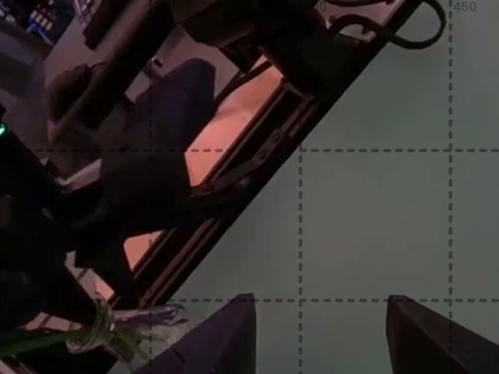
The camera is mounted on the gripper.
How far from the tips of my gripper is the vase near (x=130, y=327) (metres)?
0.246 m

